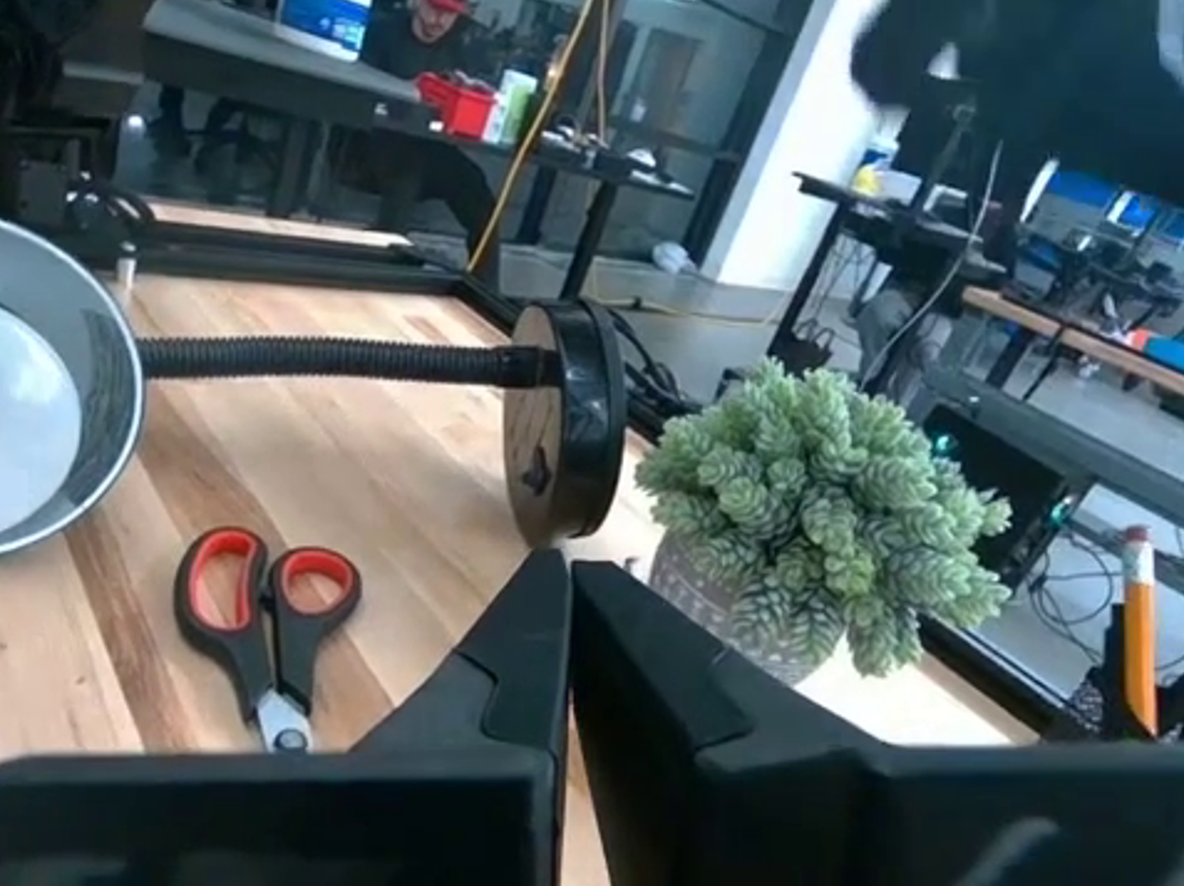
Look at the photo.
Prompt: If the green plant at <812, 502> slid into the scissors at <271, 678>, which way would the scissors at <271, 678> get knocked from the camera's view, right or left?
Response: left

Prompt: After a horizontal flip of the picture, which one should I tell a viewer is the leftmost, the green plant at <812, 502> or the scissors at <271, 678>?
Response: the green plant

Prompt: Cropping away the lower part of the picture bit by bit, which of the green plant at <812, 502> or the scissors at <271, 678> is the last to remain?
Response: the green plant

